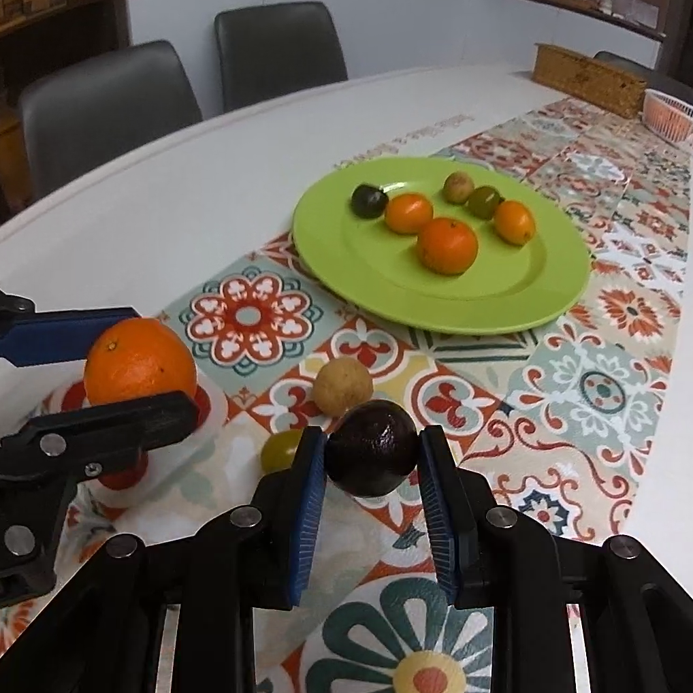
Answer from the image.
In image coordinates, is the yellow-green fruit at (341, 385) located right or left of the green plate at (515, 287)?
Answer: left
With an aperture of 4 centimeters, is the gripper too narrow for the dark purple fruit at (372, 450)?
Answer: nope
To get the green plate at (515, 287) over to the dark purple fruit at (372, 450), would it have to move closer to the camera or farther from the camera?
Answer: closer
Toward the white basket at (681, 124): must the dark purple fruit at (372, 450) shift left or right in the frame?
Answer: right
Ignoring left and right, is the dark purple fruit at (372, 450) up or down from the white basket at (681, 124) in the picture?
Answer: down
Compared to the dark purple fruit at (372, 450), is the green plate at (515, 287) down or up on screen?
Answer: up
